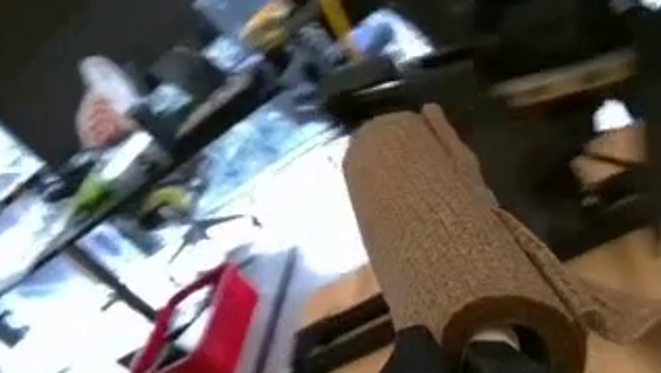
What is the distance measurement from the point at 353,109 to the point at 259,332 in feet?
8.447

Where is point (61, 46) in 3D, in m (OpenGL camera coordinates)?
(-1.359, 0.698, -3.608)

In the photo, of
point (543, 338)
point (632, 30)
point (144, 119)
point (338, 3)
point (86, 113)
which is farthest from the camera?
point (86, 113)

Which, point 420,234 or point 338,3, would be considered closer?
point 420,234

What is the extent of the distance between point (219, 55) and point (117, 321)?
2.163m

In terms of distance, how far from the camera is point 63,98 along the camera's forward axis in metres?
3.733

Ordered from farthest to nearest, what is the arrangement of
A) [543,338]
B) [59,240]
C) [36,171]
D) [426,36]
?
[36,171] > [59,240] > [426,36] > [543,338]

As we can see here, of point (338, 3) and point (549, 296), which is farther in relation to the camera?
point (338, 3)

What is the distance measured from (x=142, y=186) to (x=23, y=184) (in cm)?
191.9

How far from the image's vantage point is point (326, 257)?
2.894 m

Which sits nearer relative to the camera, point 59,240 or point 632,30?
point 632,30

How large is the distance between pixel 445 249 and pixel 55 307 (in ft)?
15.791

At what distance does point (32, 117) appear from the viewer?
3.797 metres

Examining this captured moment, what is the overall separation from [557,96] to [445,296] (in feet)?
0.572

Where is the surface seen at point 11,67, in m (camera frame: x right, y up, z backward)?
(-1.646, 0.604, -3.686)

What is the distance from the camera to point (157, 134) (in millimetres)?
2310

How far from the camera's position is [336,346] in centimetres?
80.1

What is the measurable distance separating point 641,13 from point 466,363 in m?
0.182

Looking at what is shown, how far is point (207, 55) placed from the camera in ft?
7.781

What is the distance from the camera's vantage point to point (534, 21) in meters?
0.250

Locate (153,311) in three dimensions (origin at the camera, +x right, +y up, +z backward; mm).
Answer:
(-829, -594, -3193)

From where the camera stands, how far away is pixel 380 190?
0.462 ft

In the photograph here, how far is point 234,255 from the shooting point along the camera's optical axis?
3.593 m
